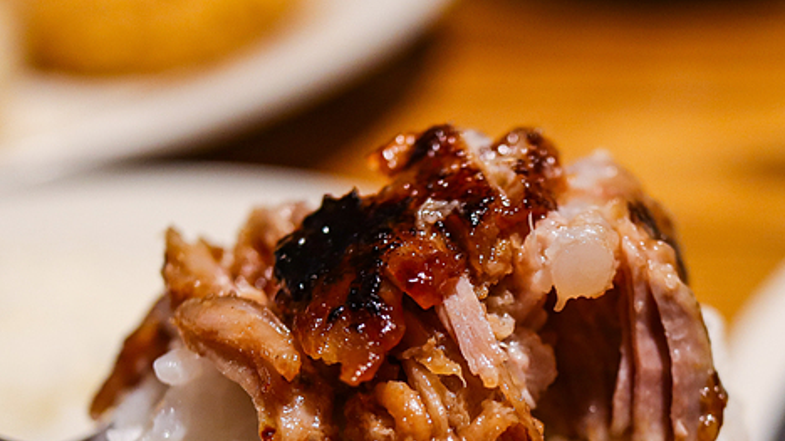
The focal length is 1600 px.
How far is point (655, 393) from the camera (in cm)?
16.1
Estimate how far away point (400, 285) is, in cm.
15.1
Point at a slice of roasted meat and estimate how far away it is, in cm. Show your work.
Location: (452, 342)
Endpoints: (140, 327), (713, 363)
Span in the image = sqrt((713 - 140)^2 + (363 - 327)^2) = 574 px
True span ≈ 5.6 cm
Distance from the camera = focal length * true span / span in the image = 1600 * 5.6 / 574 = 15.6 cm
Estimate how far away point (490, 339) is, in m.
0.15
